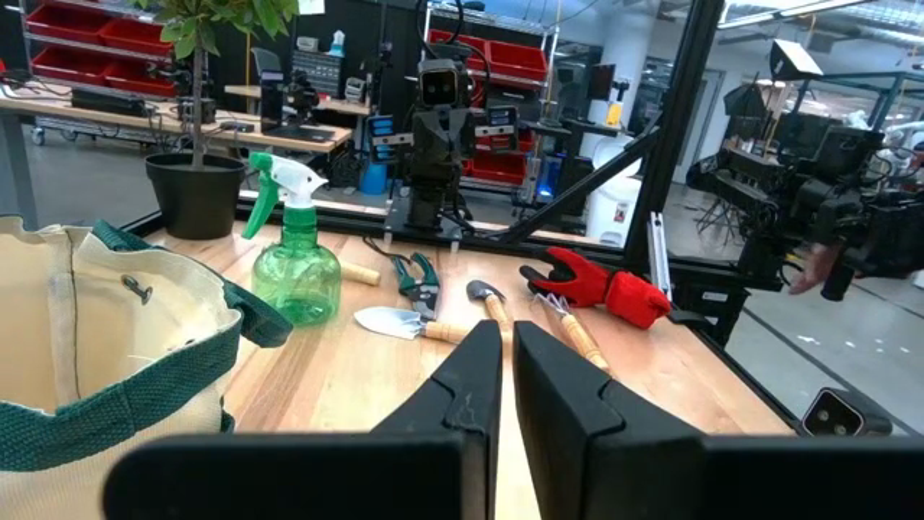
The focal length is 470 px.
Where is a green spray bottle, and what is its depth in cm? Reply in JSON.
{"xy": [296, 267], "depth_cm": 45.3}
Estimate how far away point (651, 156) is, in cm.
74.2
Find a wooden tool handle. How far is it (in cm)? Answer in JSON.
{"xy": [579, 334], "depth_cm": 50.6}
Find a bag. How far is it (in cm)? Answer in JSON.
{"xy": [126, 322], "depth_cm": 25.9}
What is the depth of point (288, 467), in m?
0.035
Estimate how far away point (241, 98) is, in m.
3.842
